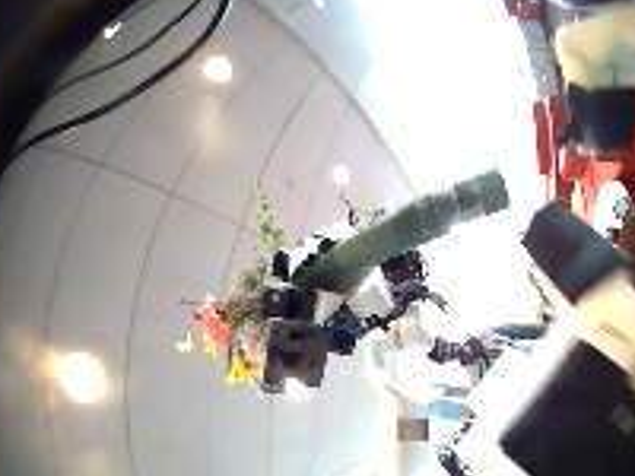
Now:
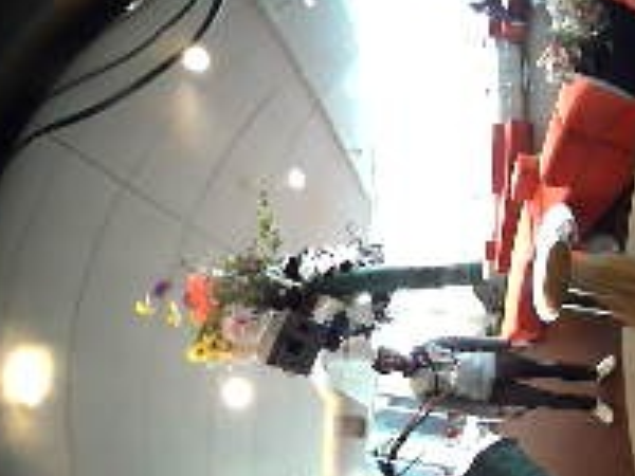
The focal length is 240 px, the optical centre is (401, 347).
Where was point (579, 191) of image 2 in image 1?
[630, 166]
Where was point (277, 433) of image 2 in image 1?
[335, 421]
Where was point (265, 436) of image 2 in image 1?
[323, 424]
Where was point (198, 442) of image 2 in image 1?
[258, 430]
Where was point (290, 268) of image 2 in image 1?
moved
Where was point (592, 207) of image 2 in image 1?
out of view
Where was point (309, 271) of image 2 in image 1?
moved
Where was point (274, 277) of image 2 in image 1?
moved
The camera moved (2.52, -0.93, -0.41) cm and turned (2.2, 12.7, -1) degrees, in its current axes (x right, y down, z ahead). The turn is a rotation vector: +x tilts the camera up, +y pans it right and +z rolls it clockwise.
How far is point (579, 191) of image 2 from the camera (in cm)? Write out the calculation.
Match in image 1: (630, 166)
Lens distortion: too large to triangulate
Depth by eye ≈ 120.5 cm
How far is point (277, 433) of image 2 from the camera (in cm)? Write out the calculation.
Match in image 1: (335, 421)
Lens distortion: too large to triangulate
Depth by eye ≈ 238.1 cm
